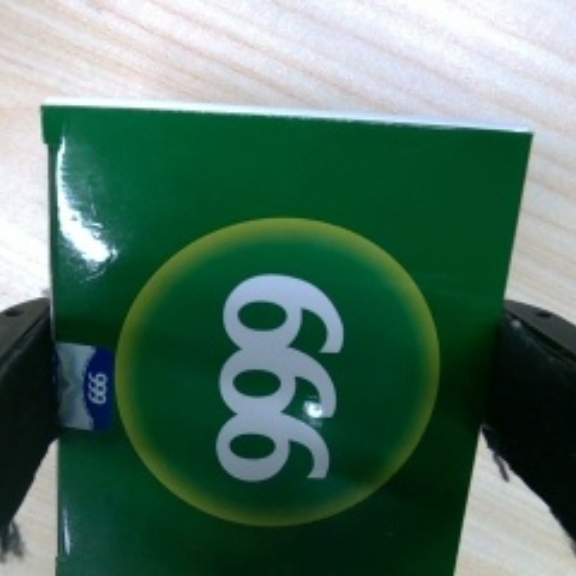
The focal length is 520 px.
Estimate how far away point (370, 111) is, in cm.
15.1
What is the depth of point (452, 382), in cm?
8.4
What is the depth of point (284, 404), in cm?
8.5
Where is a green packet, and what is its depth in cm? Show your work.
Position in the image: (282, 243)
Endpoints: (56, 338), (493, 338)
Span in pixels = 493 - 56 = 437 px
Real span: about 7.0 cm
Distance = focal length * real span / span in pixels = 520 * 7.0 / 437 = 8.3 cm
